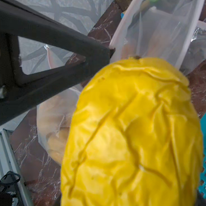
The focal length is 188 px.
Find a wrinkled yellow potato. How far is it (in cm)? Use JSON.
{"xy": [130, 145], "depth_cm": 6.1}
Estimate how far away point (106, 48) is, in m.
0.123
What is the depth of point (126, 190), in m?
0.059
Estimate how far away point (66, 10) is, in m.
0.715
